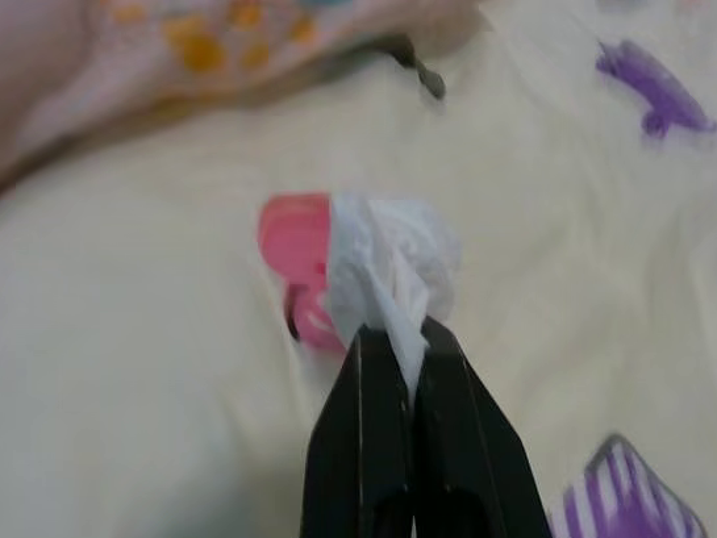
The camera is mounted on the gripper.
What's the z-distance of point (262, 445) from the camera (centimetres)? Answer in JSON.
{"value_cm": 14.3}

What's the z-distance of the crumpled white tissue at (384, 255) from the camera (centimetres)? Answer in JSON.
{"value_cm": 10.3}

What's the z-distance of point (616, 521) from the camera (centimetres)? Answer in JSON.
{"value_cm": 14.4}

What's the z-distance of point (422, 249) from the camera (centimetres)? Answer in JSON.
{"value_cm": 11.5}

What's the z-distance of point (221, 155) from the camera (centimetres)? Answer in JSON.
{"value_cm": 21.1}

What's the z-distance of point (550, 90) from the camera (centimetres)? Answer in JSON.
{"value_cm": 31.6}

